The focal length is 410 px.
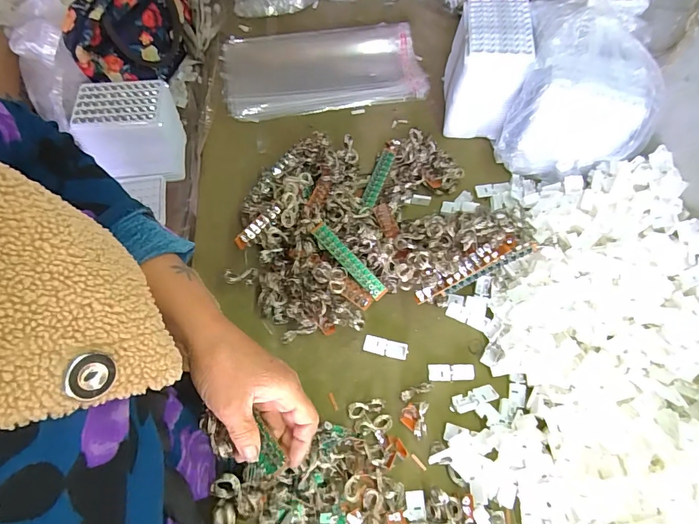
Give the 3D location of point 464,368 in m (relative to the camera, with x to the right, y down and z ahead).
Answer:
(0.143, 0.132, 0.504)

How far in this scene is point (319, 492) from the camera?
0.433 meters

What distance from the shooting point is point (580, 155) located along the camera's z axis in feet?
1.854

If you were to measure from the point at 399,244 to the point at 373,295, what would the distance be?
0.077 meters

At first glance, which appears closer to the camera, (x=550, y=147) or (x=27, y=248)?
(x=27, y=248)

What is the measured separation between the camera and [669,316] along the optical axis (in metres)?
0.486

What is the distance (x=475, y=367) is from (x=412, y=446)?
124 millimetres

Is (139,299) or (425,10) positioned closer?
(139,299)

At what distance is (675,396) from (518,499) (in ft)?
0.693

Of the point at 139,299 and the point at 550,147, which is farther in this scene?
the point at 550,147

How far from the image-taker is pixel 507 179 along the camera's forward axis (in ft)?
2.112

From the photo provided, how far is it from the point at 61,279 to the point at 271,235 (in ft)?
1.102

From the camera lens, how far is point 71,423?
20.9cm

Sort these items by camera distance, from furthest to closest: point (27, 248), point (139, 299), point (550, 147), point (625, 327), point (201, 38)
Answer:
point (201, 38) > point (550, 147) > point (625, 327) > point (139, 299) > point (27, 248)

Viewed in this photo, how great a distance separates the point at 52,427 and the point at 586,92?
0.616 m

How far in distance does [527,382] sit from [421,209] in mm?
281

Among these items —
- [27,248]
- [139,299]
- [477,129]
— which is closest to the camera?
[27,248]

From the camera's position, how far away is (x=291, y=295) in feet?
1.705

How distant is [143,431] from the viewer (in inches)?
10.22

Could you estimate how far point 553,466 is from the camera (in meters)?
0.441

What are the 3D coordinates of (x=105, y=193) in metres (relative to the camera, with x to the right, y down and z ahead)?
(-0.199, -0.056, 0.331)

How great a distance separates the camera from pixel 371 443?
47.0 centimetres

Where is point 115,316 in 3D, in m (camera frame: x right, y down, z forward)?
(-0.129, 0.030, 0.223)
